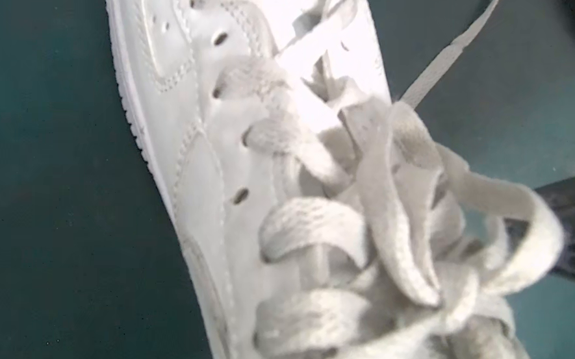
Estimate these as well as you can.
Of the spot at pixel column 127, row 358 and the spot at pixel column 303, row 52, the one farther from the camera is the spot at pixel column 127, row 358.
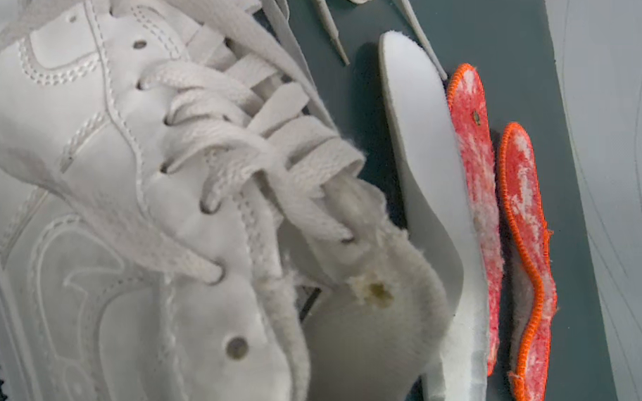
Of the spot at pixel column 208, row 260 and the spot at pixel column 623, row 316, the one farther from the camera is the spot at pixel column 623, row 316.
